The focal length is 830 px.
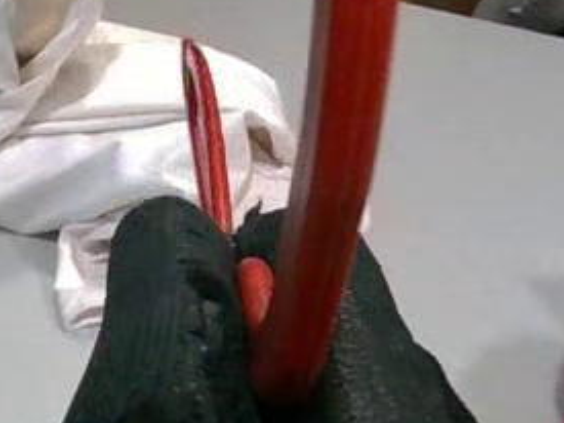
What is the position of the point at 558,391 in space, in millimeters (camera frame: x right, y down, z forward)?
(106, 70, 341)

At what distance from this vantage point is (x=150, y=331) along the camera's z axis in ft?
0.21

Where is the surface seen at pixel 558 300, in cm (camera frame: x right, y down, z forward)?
(12.4, 4.0, 39.7)

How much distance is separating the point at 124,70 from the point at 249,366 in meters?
0.40

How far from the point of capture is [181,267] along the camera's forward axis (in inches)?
2.87

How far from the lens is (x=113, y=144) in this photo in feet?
1.24

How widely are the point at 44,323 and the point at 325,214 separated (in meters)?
0.31

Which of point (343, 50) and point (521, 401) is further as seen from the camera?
point (521, 401)

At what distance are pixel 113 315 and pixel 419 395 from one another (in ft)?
0.08

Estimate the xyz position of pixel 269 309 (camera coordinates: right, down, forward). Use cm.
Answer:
(-0.1, 0.7, 6.3)

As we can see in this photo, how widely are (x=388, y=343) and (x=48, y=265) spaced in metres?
0.33

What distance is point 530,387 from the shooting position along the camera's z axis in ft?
1.12

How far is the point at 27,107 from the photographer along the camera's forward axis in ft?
1.34

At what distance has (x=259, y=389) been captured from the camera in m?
0.07

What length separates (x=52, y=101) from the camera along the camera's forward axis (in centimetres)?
42.9

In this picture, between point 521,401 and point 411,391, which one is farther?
point 521,401

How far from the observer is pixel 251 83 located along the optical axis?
0.44 metres

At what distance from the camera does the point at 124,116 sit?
0.43 meters

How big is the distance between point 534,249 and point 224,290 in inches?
15.29

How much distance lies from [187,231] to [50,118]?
365 millimetres
